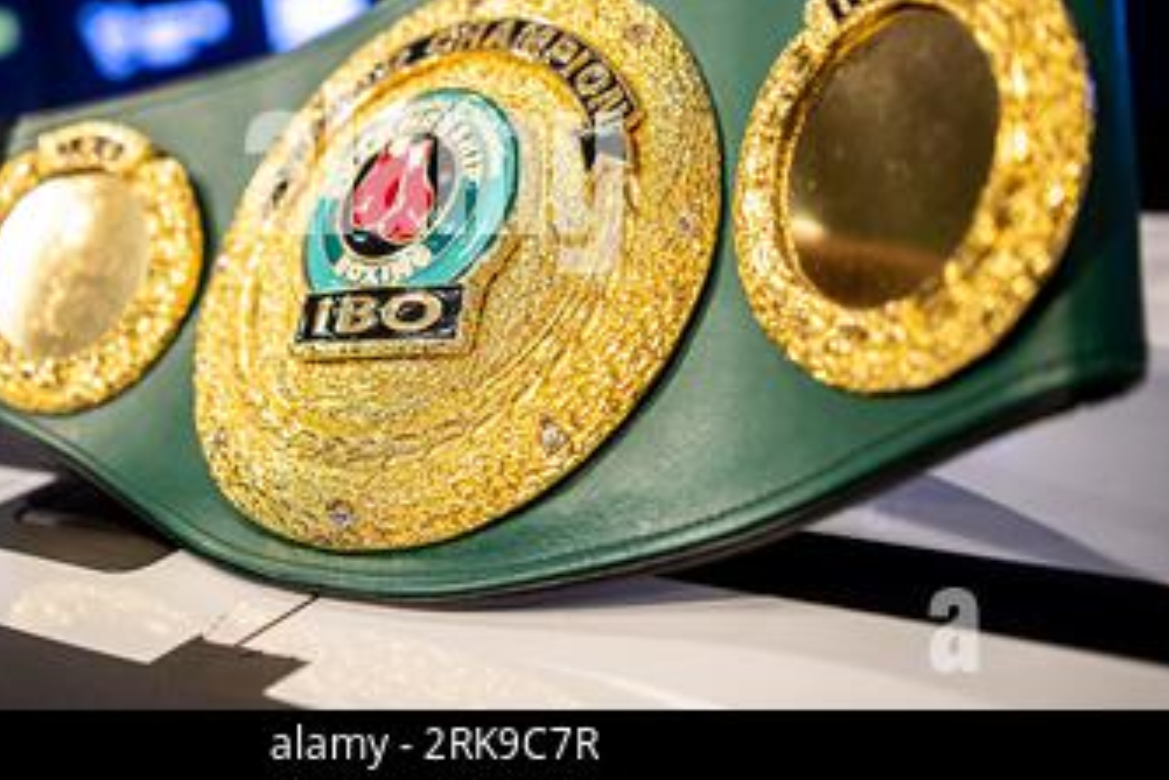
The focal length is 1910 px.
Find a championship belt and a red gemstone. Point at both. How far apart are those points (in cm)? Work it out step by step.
Championship belt: at (582, 253), depth ≈ 76.9 cm
Red gemstone: at (397, 194), depth ≈ 82.1 cm
Difference across the image ≈ 8.0 cm
Depth difference = 82.1 - 76.9 = 5.2 cm
Total distance = √(difference across the image² + depth difference²) = √(8.0² + 5.2²) = 9.5 cm
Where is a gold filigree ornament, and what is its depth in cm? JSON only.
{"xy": [456, 264], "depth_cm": 79.0}
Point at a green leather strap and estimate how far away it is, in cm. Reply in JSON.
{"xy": [722, 372], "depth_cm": 72.1}
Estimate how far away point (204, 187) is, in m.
0.912
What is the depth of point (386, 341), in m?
0.793
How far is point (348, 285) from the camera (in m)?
0.818
